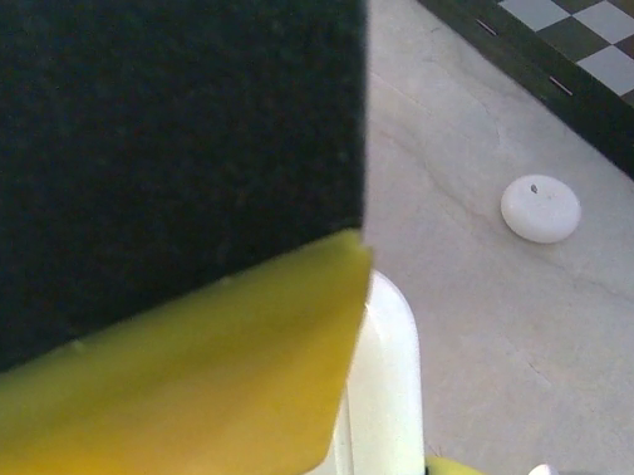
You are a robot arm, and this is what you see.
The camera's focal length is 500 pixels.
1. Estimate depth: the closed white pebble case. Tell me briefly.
Somewhere near 12.3 inches.
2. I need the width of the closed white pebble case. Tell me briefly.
Around 2.0 inches across.
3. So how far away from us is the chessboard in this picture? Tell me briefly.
Around 13.8 inches.
